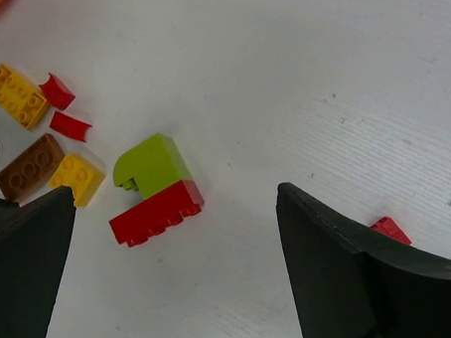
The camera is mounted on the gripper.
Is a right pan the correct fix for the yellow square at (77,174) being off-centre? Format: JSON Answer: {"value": "no"}
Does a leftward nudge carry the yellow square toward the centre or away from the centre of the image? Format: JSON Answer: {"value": "away from the centre"}
